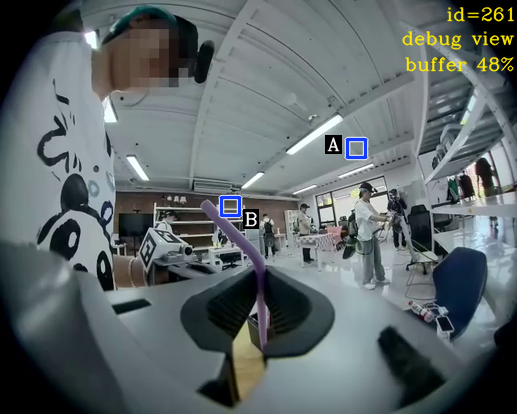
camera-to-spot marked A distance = 2.8 m
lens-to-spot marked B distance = 5.0 m
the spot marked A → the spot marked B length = 4.9 m
